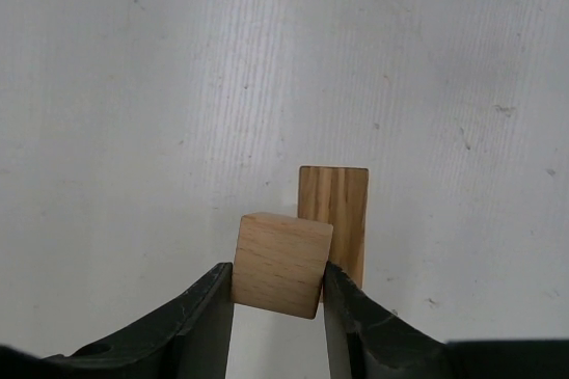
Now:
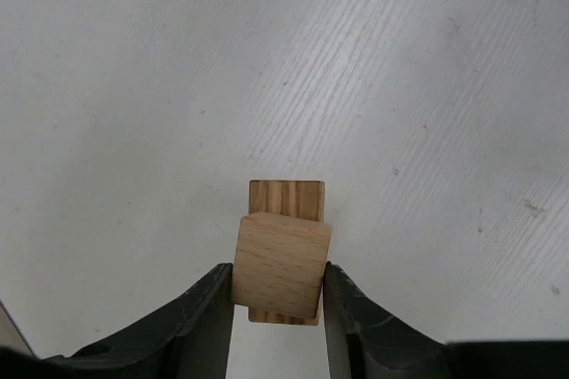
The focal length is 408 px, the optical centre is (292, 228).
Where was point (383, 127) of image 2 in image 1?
[349, 91]
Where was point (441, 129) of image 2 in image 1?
[400, 73]
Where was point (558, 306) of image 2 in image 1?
[558, 185]
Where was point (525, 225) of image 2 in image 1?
[504, 127]
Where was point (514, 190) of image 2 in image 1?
[483, 101]
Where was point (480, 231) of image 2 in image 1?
[468, 147]
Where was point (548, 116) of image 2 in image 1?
[485, 26]
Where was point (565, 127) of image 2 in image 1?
[502, 30]
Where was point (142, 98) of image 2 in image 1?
[117, 152]
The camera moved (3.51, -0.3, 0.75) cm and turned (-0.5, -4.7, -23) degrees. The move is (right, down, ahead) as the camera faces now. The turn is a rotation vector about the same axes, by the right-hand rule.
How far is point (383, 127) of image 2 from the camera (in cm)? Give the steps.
In image 1: (349, 91)
Lens distortion: small
Without the rotation = (349, 91) rotated by (0.5, 4.7, 23) degrees = (434, 125)
Shift in x = 434 - 383 = 51 px
Pixels from centre = 434 - 292 = 142 px
Depth = (focal length * move right - pixels from centre * move ahead) / shift = (408 * 3.51 - 142 * 0.75) / 51 = (1432.08 - 106.5) / 51 = 1325.58 / 51 = 26.0 cm
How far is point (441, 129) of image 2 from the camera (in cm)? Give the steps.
In image 1: (400, 73)
Lens distortion: small
Without the rotation = (400, 73) rotated by (0.5, 4.7, 23) degrees = (491, 127)
Shift in x = 491 - 441 = 50 px
Pixels from centre = 491 - 292 = 199 px
Depth = (focal length * move right - pixels from centre * move ahead) / shift = (408 * 3.51 - 199 * 0.75) / 50 = (1432.08 - 149.25) / 50 = 1282.83 / 50 = 25.7 cm
